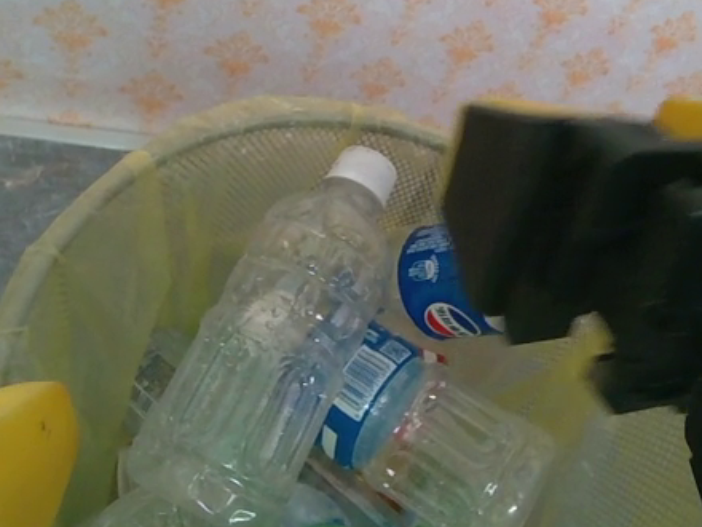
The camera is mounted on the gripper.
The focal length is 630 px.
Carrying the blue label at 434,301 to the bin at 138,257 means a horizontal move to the left in the frame.
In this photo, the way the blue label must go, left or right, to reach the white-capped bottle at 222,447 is left.
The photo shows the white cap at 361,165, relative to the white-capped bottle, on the right.
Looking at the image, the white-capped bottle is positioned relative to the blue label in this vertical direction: down.
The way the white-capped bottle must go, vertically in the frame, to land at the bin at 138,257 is up.
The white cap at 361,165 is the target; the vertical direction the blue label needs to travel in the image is up.
